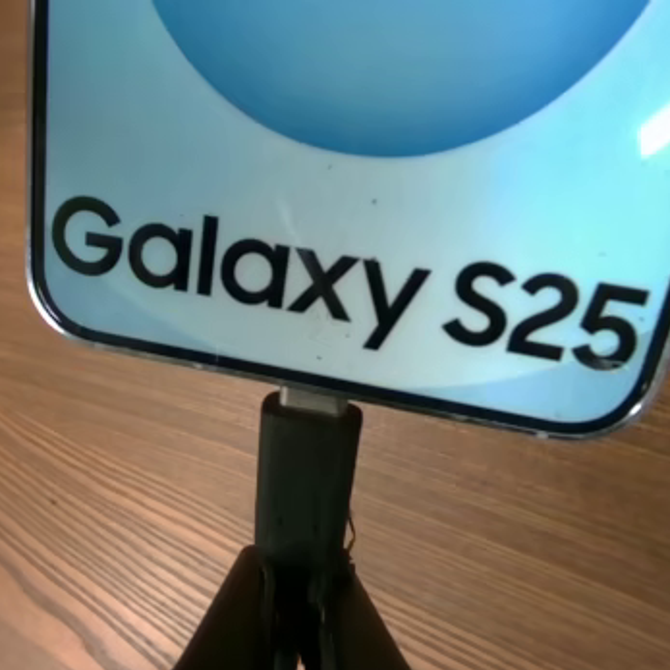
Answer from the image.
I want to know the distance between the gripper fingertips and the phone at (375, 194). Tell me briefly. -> The distance separating the phone at (375, 194) from the fingertips is 60 millimetres.
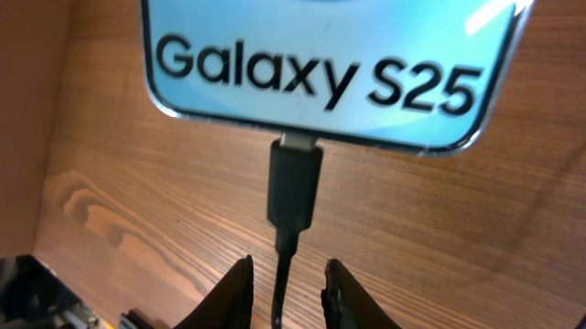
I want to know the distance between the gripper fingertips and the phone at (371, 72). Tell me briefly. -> The distance separating the phone at (371, 72) from the fingertips is 67 millimetres.
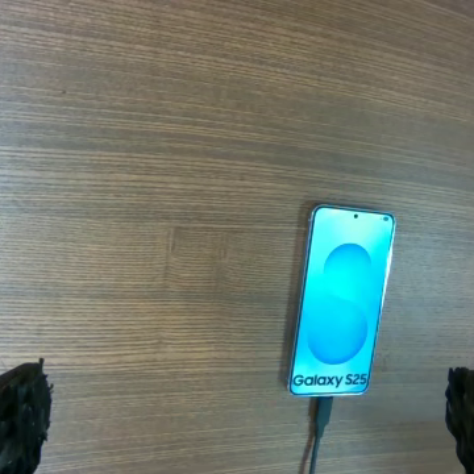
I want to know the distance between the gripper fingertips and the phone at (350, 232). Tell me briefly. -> The distance separating the phone at (350, 232) from the fingertips is 237 millimetres.
